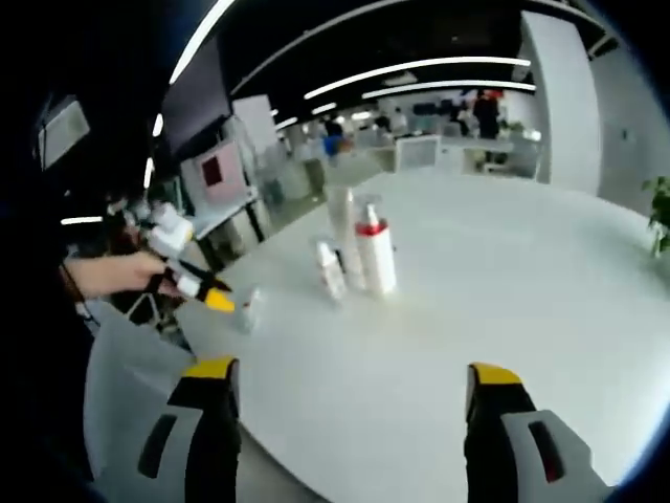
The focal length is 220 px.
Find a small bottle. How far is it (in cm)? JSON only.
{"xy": [373, 233], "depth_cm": 30.3}
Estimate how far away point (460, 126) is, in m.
3.43
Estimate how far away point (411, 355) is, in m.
0.26
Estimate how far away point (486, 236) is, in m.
0.44
